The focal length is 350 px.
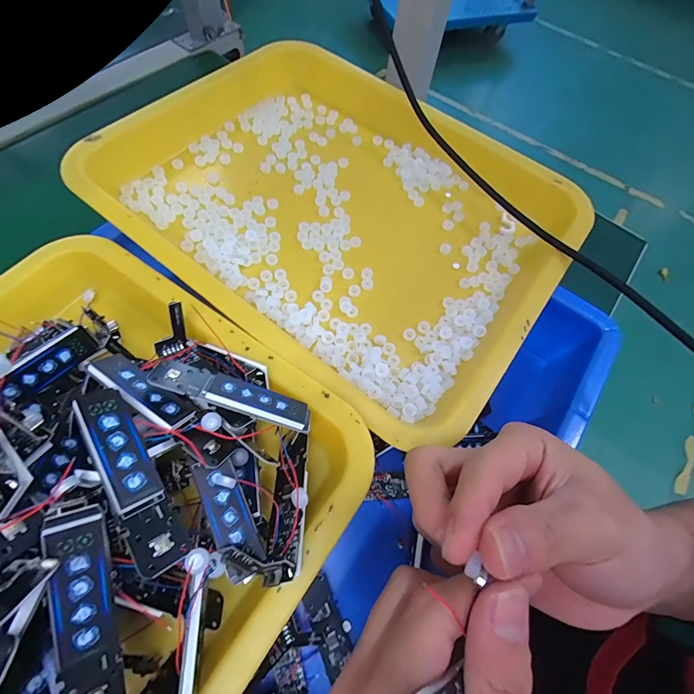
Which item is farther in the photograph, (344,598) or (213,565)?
(344,598)

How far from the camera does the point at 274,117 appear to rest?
1.078ft

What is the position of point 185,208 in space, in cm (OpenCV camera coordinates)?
(-12.4, -10.7, 27.3)

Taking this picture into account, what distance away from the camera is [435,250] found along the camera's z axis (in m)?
0.28

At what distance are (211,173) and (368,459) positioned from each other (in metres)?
0.26

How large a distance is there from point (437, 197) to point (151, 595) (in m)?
0.33

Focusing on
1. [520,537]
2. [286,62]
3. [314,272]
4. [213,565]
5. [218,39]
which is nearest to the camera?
[520,537]

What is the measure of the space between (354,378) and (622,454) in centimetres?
140.4

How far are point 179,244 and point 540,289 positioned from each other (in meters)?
0.26

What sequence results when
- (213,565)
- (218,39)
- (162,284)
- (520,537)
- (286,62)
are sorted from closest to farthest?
(520,537), (213,565), (162,284), (286,62), (218,39)

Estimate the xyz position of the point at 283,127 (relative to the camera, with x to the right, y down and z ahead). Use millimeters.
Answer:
(-58, -201, 324)

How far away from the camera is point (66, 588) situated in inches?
4.79

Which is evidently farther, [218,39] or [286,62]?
[218,39]

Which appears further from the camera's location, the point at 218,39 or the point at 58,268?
the point at 218,39

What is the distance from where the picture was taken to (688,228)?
61.72 inches

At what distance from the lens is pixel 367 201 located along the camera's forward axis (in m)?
0.29

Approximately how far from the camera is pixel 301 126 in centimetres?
32.7

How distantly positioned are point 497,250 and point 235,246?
0.20m

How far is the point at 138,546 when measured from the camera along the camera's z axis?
134 mm

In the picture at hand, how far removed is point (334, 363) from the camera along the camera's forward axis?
0.23m

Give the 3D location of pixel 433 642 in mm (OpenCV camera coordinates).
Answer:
(28, 95, 114)

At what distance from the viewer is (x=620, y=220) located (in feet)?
5.11

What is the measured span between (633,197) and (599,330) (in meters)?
1.96
